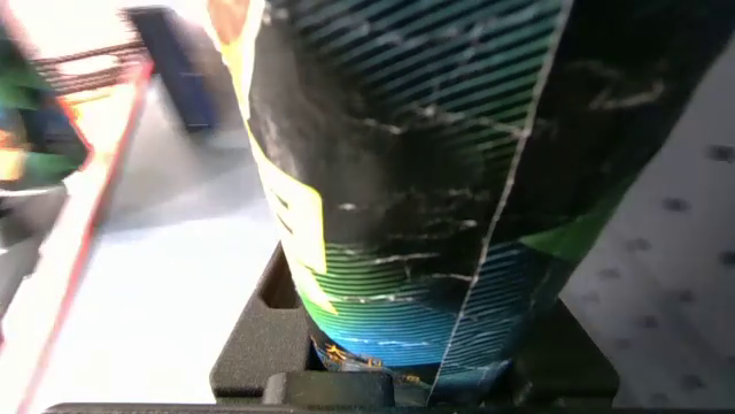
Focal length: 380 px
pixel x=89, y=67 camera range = 618 mm
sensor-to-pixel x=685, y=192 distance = 136 mm
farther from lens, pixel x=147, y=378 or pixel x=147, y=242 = pixel x=147, y=242
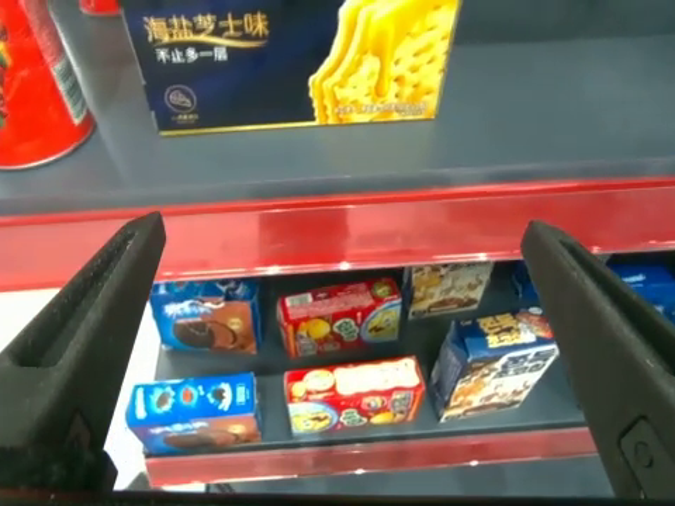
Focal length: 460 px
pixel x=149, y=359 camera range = 573 mm
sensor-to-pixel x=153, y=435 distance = 460 mm
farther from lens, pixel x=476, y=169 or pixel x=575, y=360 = pixel x=476, y=169
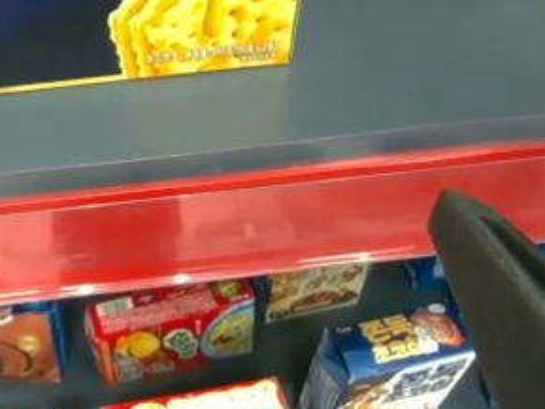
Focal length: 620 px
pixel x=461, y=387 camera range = 602 mm
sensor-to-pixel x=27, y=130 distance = 210 mm
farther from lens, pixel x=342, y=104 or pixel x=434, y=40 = pixel x=434, y=40
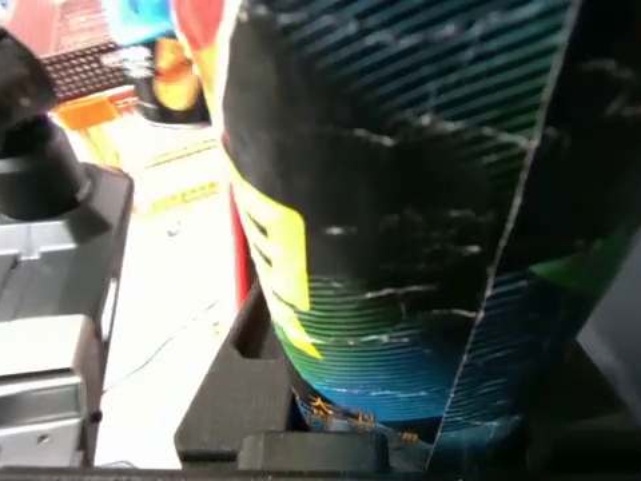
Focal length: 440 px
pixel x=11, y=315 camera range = 363 mm
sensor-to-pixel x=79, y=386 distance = 330 mm
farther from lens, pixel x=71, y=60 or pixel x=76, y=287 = pixel x=71, y=60
